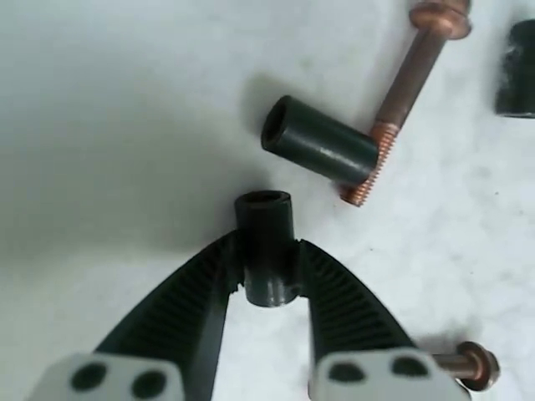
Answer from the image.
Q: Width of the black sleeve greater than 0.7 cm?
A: Yes
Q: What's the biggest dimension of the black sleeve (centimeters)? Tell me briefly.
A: The maximum extent of the black sleeve is roughly 4.0 cm.
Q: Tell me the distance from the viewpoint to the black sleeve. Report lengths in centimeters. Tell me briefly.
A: The camera is separated from the black sleeve by 12.1 cm.
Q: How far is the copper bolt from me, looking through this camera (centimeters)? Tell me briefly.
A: The distance from the camera to the copper bolt is 13.7 cm.
